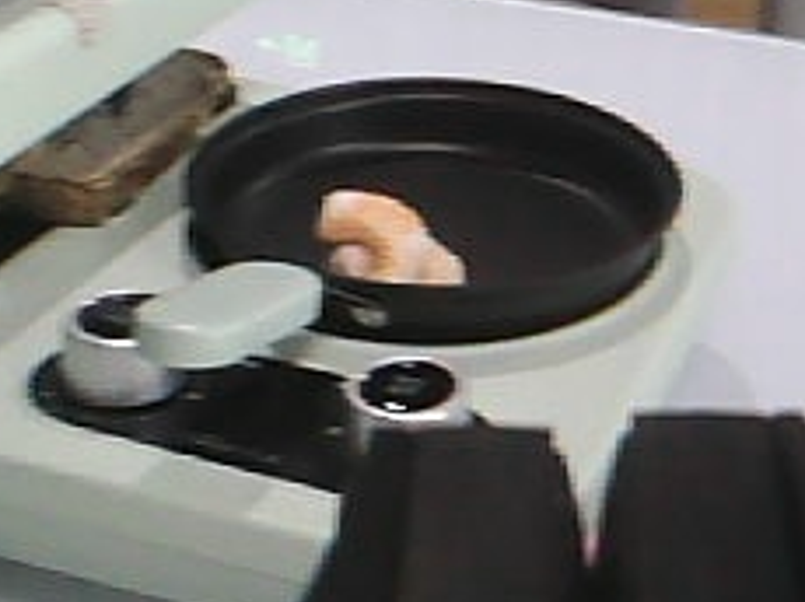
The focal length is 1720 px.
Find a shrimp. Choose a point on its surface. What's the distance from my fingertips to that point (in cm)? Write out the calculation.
Where the fingertips would meet: pixel (595, 551), depth ≈ 11.7 cm
Shrimp: pixel (376, 239), depth ≈ 52.9 cm
Ahead = object depth − fingertip depth = 52.9 − 11.7 = 41.2 cm
Right of the fingertips ≈ -5.7 cm
Down from the fingertips ≈ 1.8 cm
Straight-line distance = √(ahead² + right² + down²) = √(41.2² + (-5.7)² + 1.8²) = 41.6 cm
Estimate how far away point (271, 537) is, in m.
0.419
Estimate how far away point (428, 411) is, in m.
0.433
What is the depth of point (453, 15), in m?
0.942
